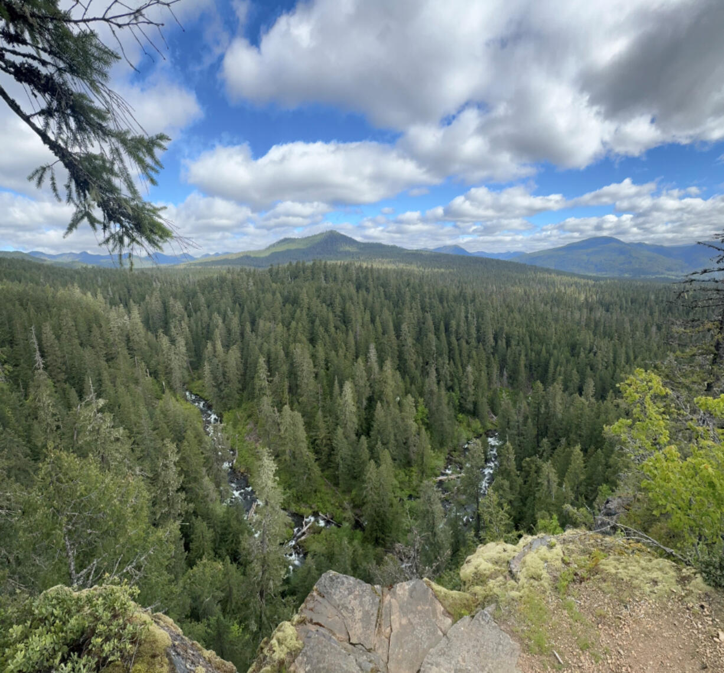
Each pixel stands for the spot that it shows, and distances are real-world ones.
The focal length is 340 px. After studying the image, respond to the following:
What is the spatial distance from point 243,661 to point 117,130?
2220 centimetres

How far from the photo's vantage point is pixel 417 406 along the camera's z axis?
6316 cm

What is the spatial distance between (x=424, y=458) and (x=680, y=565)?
42330 millimetres

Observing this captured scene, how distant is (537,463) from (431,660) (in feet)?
119

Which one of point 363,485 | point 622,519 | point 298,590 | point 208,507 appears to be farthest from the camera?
point 363,485

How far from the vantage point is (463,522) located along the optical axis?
1444 inches

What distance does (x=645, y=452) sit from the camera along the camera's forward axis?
9734mm

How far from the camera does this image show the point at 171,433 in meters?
40.3

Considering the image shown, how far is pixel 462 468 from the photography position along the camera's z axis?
5328 centimetres

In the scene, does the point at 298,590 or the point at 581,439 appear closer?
the point at 298,590

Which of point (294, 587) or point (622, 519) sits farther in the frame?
point (294, 587)

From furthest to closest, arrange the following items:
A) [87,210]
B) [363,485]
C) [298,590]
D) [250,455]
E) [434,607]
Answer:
[250,455] > [363,485] > [298,590] > [434,607] > [87,210]

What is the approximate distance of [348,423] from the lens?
160 feet

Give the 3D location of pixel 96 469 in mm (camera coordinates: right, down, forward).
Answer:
(-12507, 6261, 16188)

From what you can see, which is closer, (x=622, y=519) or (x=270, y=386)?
(x=622, y=519)

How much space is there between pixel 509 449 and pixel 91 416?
39.3m

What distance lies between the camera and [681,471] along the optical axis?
7.36 m

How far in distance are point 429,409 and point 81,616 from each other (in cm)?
5932

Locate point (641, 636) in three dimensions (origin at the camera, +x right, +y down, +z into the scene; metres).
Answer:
(5.33, 5.72, 6.56)

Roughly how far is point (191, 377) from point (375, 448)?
5160 centimetres

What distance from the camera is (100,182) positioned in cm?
516

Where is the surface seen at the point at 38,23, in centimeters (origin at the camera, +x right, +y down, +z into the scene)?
(-385, -373, 409)

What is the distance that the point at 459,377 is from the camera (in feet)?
242
